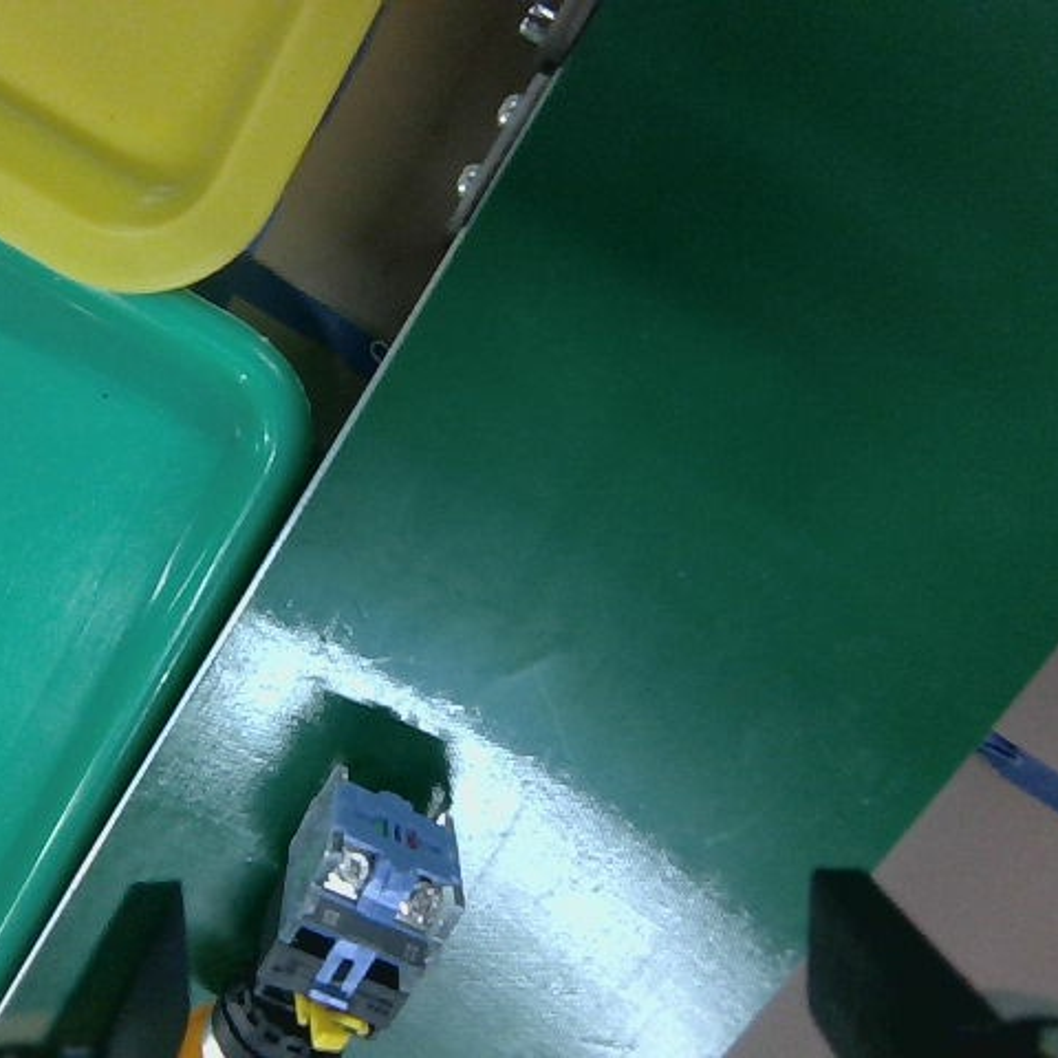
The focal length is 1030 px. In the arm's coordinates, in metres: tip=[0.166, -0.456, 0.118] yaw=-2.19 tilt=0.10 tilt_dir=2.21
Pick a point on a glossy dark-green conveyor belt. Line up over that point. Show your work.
Glossy dark-green conveyor belt: pixel (710, 508)
Going straight down, the gripper lands at: (478, 739)
Offset right in the image: about 0.046 m
Offset up in the image: about 0.050 m
Image right, in the arm's axes = (cos(yaw), sin(yaw)) = (cos(-2.19), sin(-2.19)) = (-0.580, -0.814)
Image up, in the arm's axes = (-sin(yaw), cos(yaw)) = (0.814, -0.580)
Move = offset right * image right + offset up * image up = 0.046 * (-0.580, -0.814) + 0.050 * (0.814, -0.580) = (0.014, -0.066) m
Target = tip + move = (0.166, -0.456) + (0.014, -0.066) = (0.180, -0.522) m
Length of the move = sqrt(0.014^2 + (-0.066)^2) = 0.067 m
Lined up before moving (within 0.02 m)? 0.067 >= 0.02, so no
